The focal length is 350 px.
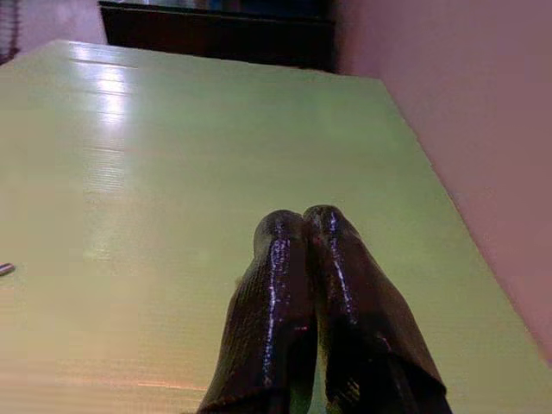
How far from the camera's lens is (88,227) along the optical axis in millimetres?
203

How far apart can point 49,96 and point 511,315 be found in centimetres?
40.6

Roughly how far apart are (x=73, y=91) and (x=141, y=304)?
0.275 meters

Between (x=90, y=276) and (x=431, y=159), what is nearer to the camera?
(x=90, y=276)

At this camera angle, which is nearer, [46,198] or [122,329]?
[122,329]

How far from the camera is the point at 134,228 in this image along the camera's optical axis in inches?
8.07

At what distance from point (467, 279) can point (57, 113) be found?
0.343 m

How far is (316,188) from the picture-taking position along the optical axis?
0.249m

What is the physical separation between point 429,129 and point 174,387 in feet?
1.009

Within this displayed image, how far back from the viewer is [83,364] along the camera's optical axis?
144mm

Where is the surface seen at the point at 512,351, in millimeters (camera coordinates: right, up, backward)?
(114, -70, -169)

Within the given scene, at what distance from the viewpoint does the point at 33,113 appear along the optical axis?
0.301 m

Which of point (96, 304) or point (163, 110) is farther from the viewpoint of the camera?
point (163, 110)

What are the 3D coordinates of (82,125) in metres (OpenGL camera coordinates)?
(-0.165, 0.069, -0.293)

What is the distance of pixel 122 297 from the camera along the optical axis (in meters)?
0.169

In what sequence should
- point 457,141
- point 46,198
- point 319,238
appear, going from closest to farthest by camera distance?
point 319,238 < point 46,198 < point 457,141

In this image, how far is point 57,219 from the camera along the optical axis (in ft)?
0.673

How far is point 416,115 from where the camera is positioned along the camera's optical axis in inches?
14.38

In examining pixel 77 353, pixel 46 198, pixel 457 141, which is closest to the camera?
pixel 77 353

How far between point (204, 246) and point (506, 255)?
0.184 meters

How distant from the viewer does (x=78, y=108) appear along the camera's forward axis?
0.318 m

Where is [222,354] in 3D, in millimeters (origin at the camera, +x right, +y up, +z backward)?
(-10, -26, -61)

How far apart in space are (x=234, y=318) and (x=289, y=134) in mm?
259
